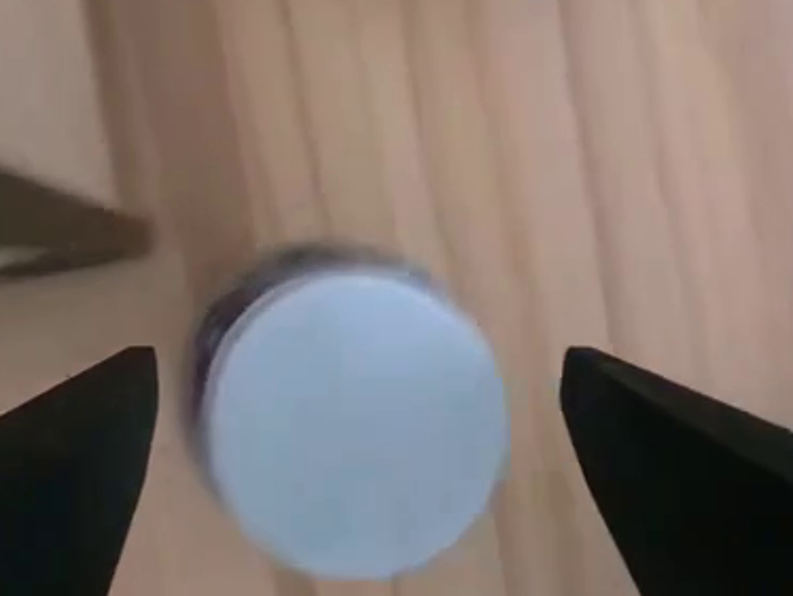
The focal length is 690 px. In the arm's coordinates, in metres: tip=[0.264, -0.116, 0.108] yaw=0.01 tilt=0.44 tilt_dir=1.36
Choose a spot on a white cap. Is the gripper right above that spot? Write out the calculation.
White cap: pixel (353, 408)
Where the gripper would land: (369, 375)
Offset right in the image: about -0.003 m
Offset up in the image: about -0.004 m
Image right, in the arm's axes = (cos(yaw), sin(yaw)) = (cos(0.01), sin(0.01)) = (1.000, 0.010)
Image up, in the arm's axes = (-sin(yaw), cos(yaw)) = (-0.010, 1.000)
Move = offset right * image right + offset up * image up = -0.003 * (1.000, 0.010) + (-0.004) * (-0.010, 1.000) = (-0.003, -0.004) m
Goal = tip + move = (0.264, -0.116) + (-0.003, -0.004) = (0.261, -0.120) m
Length of the move = sqrt((-0.003)^2 + (-0.004)^2) = 0.005 m
Lined up (within 0.02 m)? 0.005 < 0.02, so yes
